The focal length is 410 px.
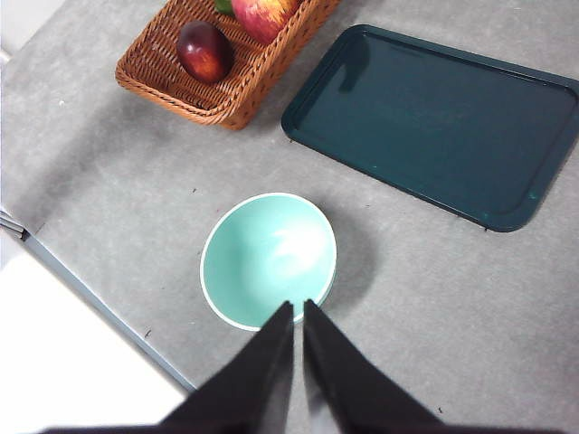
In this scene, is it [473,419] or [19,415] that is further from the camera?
[19,415]

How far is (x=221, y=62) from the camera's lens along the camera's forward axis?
0.48m

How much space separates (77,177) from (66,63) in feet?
0.76

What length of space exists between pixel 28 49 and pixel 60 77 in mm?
130

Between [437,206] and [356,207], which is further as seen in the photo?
[356,207]

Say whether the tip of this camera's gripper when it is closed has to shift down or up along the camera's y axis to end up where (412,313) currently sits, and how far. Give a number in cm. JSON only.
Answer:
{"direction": "down", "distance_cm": 5.1}

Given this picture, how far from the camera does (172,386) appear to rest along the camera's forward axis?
0.38 m

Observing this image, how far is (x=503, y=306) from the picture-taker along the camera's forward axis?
0.32 meters

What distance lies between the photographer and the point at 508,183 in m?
0.35

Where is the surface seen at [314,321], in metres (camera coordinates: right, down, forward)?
(0.005, 0.027, 0.105)

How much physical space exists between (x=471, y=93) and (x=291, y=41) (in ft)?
0.64

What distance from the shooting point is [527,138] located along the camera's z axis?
1.200ft

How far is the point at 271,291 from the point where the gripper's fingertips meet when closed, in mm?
264

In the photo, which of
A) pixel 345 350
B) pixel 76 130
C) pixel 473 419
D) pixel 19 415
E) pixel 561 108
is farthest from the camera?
pixel 76 130

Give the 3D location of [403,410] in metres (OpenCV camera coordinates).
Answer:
(0.018, 0.033, 0.069)

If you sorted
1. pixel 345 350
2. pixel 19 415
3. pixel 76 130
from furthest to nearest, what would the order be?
pixel 76 130, pixel 19 415, pixel 345 350

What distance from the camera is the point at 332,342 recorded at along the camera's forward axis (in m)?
0.09

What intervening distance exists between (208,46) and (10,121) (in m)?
0.37

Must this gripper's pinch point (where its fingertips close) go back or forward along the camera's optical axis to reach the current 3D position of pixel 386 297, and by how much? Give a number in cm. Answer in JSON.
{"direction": "forward", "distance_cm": 22.7}

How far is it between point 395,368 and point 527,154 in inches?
8.59

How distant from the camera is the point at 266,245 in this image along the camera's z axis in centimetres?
40.2

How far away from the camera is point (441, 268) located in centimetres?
34.6

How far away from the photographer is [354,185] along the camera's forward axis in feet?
1.32

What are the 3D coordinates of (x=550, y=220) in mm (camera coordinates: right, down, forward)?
(208, 4, 336)

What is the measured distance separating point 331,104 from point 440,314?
0.807ft

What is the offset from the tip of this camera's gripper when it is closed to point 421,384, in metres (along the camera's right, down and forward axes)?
(0.095, 0.101, 0.193)

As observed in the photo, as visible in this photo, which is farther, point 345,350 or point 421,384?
point 421,384
